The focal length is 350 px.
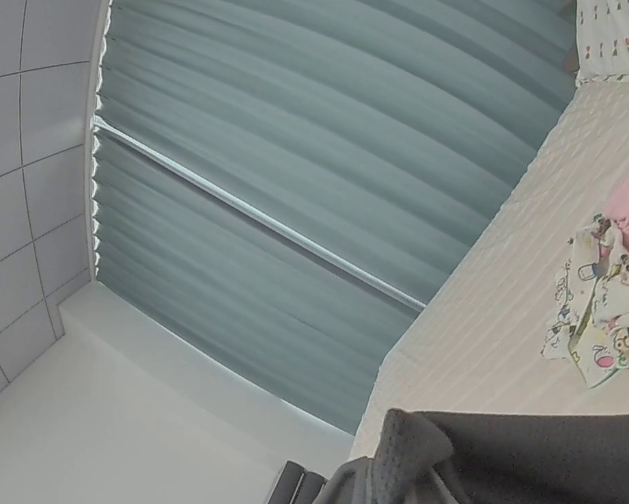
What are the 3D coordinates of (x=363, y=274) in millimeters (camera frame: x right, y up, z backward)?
(284, -131, -2043)

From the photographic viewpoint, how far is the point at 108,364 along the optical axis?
9.669 feet

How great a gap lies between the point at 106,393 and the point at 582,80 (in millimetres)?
3759

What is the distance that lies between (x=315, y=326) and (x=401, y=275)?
75.6 cm

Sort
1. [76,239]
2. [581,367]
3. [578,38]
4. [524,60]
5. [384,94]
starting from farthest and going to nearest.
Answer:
1. [76,239]
2. [384,94]
3. [524,60]
4. [578,38]
5. [581,367]

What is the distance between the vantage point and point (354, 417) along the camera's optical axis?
2.732 metres

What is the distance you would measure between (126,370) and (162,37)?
254.3cm

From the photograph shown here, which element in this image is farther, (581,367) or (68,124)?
(68,124)

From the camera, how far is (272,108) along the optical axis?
181.3 centimetres

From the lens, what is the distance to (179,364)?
2.886 m

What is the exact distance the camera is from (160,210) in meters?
2.469

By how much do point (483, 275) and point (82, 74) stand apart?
265.7 centimetres

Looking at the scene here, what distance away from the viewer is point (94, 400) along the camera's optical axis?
106.66 inches

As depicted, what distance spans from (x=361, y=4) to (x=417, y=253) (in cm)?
127.1

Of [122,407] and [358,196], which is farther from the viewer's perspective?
[122,407]

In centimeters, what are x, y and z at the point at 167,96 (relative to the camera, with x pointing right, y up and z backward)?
(-90.3, 93.1, -202.5)

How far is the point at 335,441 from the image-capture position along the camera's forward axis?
276.8 centimetres

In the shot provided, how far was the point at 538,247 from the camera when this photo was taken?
771 mm

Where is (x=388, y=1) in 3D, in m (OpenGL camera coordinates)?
(0.288, 1.122, -1.376)

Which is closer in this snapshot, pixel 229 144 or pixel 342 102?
pixel 342 102

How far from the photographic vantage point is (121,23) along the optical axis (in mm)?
1919

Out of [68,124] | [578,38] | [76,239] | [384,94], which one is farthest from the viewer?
[76,239]

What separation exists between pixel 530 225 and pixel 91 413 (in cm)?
337.8
